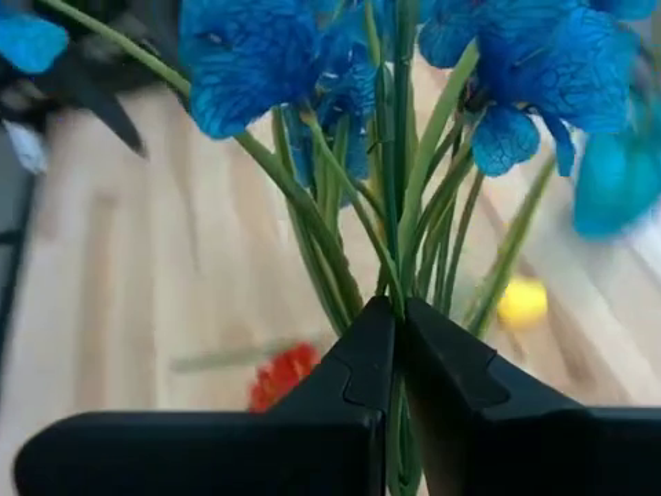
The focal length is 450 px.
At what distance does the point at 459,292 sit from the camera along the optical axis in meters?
0.402

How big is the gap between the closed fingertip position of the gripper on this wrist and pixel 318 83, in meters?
0.061

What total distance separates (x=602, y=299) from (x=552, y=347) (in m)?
0.067

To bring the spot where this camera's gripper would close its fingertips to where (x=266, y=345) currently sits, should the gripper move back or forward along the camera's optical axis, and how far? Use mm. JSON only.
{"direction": "forward", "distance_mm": 297}

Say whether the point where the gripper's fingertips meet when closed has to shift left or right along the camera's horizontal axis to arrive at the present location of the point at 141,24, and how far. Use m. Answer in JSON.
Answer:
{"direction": "left", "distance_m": 0.139}

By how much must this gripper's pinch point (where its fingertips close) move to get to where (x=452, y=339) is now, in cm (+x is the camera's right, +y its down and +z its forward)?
(0.3, -0.1, -2.8)

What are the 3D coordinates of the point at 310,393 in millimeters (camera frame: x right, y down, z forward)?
(-3, 20, 63)

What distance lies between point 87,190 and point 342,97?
53.8 centimetres

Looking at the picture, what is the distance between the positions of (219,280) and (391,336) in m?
0.389

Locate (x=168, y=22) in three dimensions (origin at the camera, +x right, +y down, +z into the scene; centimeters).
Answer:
(-9.9, -13.9, 28.2)

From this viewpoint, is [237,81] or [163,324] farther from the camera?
[163,324]

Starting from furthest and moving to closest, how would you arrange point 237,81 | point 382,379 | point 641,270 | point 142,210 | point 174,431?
point 142,210, point 641,270, point 237,81, point 382,379, point 174,431

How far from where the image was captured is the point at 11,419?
1.337ft

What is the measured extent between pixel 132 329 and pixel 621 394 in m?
0.427

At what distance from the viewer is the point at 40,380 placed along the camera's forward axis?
42.5cm

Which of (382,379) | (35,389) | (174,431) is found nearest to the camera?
(174,431)

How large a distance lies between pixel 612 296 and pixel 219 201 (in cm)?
40.8

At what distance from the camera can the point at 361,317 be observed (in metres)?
0.092

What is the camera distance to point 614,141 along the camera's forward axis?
0.344 meters

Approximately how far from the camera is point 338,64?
10.7 cm

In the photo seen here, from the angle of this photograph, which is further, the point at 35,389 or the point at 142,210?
the point at 142,210

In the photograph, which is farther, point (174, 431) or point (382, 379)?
point (382, 379)

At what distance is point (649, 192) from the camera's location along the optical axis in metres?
0.342

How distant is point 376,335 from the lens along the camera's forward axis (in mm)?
83

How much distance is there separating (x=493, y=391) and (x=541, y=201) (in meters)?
0.435

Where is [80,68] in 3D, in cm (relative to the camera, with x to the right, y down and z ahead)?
(-15.8, -11.4, 29.4)

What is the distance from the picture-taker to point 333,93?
0.360 feet
